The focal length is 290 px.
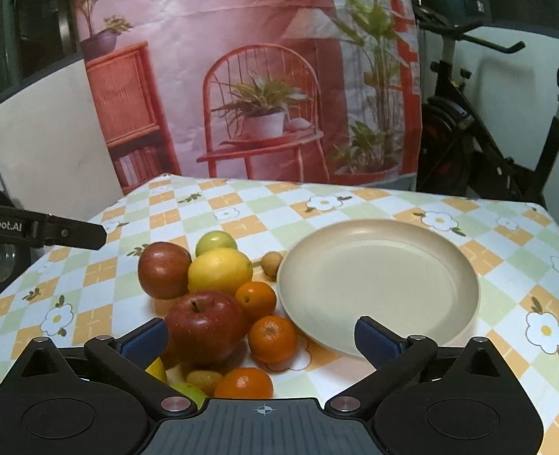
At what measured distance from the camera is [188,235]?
413mm

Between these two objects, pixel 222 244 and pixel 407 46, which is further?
pixel 407 46

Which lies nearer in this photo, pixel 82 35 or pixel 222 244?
pixel 222 244

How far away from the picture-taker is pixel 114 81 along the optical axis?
702mm

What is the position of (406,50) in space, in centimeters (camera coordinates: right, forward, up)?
(54.0, 95.9, 75.0)

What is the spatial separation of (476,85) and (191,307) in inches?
62.65

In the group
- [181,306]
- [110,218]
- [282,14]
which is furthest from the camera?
[282,14]

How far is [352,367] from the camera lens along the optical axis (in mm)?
202

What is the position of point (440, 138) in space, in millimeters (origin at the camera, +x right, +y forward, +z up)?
(741, 1134, 419)

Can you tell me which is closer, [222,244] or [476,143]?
[222,244]

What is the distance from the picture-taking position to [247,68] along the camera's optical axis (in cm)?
83.5

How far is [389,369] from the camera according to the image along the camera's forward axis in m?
0.069

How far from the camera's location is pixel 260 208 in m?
0.461

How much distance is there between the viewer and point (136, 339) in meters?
0.095

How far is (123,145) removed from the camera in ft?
2.631

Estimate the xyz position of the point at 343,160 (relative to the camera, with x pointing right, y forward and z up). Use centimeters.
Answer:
(25.3, 111.2, 26.7)

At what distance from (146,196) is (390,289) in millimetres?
535

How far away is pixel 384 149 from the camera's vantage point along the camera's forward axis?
3.759 feet

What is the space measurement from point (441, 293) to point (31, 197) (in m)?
1.503

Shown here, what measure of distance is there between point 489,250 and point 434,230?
0.084 metres

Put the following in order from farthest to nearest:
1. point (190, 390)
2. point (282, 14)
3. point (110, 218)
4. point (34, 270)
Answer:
point (282, 14)
point (110, 218)
point (34, 270)
point (190, 390)

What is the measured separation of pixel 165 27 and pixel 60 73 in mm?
572

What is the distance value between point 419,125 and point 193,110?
0.953m
